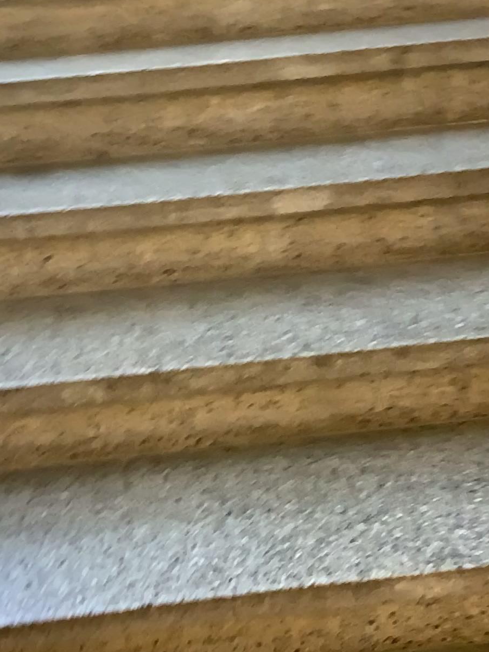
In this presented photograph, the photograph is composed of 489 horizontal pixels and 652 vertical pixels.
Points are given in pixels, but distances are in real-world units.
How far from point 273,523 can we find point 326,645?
0.58 ft

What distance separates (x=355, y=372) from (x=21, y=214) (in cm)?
63

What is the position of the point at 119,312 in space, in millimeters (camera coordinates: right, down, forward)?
(-212, -23, 1462)

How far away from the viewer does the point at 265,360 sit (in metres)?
1.28

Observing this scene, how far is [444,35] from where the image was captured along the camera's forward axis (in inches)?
69.0

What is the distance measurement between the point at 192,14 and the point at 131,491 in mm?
1169

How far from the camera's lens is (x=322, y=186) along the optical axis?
1.51 m

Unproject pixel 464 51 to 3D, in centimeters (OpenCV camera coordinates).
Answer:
(43, -53, 172)

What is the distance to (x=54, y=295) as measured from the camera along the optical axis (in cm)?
155

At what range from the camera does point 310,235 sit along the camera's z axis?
5.10 feet

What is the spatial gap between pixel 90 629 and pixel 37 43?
1.33 m

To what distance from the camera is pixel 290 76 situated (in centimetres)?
173

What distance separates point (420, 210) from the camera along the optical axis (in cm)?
155

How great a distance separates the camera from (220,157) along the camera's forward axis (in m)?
1.71

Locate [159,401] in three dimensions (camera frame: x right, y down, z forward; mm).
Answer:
(-130, 116, 1320)

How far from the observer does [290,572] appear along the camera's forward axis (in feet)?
3.56

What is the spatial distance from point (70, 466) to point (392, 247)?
688 mm

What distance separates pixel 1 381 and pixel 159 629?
43cm
